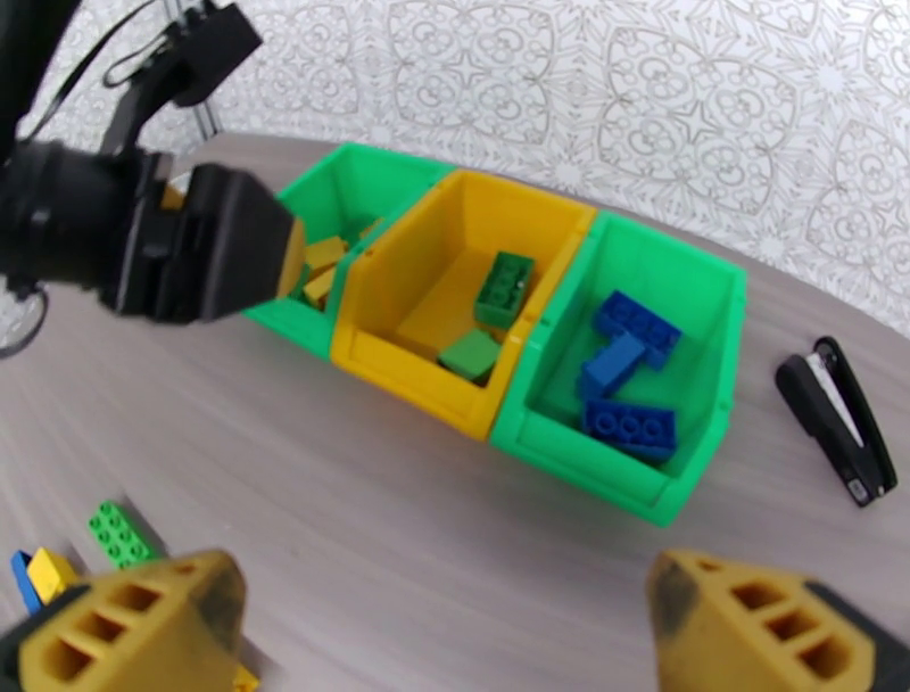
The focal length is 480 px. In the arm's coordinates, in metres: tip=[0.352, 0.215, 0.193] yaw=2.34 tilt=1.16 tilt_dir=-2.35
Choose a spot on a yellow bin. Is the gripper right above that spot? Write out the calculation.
Yellow bin: pixel (412, 289)
Spot straight below the gripper: (479, 641)
Gap right in the picture ≈ -0.041 m
Gap up in the picture ≈ 0.246 m
Picture right, in the arm's axes = (cos(yaw), sin(yaw)) = (cos(2.34), sin(2.34)) = (-0.696, 0.718)
Picture up, in the arm's axes = (-sin(yaw), cos(yaw)) = (-0.718, -0.696)
Move = gap right × picture right + gap up × picture up = -0.041 × (-0.696, 0.718) + 0.246 × (-0.718, -0.696) = (-0.148, -0.201) m
Goal = tip + move = (0.352, 0.215) + (-0.148, -0.201) = (0.204, 0.014) m
Length of the move = √((-0.148)² + (-0.201)²) = 0.250 m
Lined up (within 0.02 m)? 0.250 ≥ 0.02, so no
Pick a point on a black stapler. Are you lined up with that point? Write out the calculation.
Black stapler: pixel (817, 382)
Spot straight below the gripper: (479, 641)
Gap right in the picture ≈ 0.276 m
Gap up in the picture ≈ 0.140 m
Picture right, in the arm's axes = (cos(yaw), sin(yaw)) = (cos(2.34), sin(2.34)) = (-0.696, 0.718)
Picture up, in the arm's axes = (-sin(yaw), cos(yaw)) = (-0.718, -0.696)
Move = gap right × picture right + gap up × picture up = 0.276 × (-0.696, 0.718) + 0.140 × (-0.718, -0.696) = (-0.293, 0.101) m
Goal = tip + move = (0.352, 0.215) + (-0.293, 0.101) = (0.059, 0.316) m
Length of the move = √((-0.293)² + 0.101²) = 0.310 m
Lined up (within 0.02 m)? 0.310 ≥ 0.02, so no
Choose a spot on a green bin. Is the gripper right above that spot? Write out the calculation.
Green bin: pixel (677, 279)
Spot straight below the gripper: (479, 641)
Gap right in the picture ≈ 0.156 m
Gap up in the picture ≈ 0.221 m
Picture right, in the arm's axes = (cos(yaw), sin(yaw)) = (cos(2.34), sin(2.34)) = (-0.696, 0.718)
Picture up, in the arm's axes = (-sin(yaw), cos(yaw)) = (-0.718, -0.696)
Move = gap right × picture right + gap up × picture up = 0.156 × (-0.696, 0.718) + 0.221 × (-0.718, -0.696) = (-0.267, -0.042) m
Goal = tip + move = (0.352, 0.215) + (-0.267, -0.042) = (0.085, 0.173) m
Length of the move = √((-0.267)² + (-0.042)²) = 0.270 m
Lined up (within 0.02 m)? 0.270 ≥ 0.02, so no
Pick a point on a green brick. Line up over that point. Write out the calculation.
Green brick: pixel (501, 298)
Spot straight below the gripper: (479, 641)
Gap right in the picture ≈ 0.026 m
Gap up in the picture ≈ 0.235 m
Picture right, in the arm's axes = (cos(yaw), sin(yaw)) = (cos(2.34), sin(2.34)) = (-0.696, 0.718)
Picture up, in the arm's axes = (-sin(yaw), cos(yaw)) = (-0.718, -0.696)
Move = gap right × picture right + gap up × picture up = 0.026 × (-0.696, 0.718) + 0.235 × (-0.718, -0.696) = (-0.187, -0.145) m
Goal = tip + move = (0.352, 0.215) + (-0.187, -0.145) = (0.165, 0.070) m
Length of the move = √((-0.187)² + (-0.145)²) = 0.237 m
Lined up to begin with (within 0.02 m)? 0.237 ≥ 0.02, so no
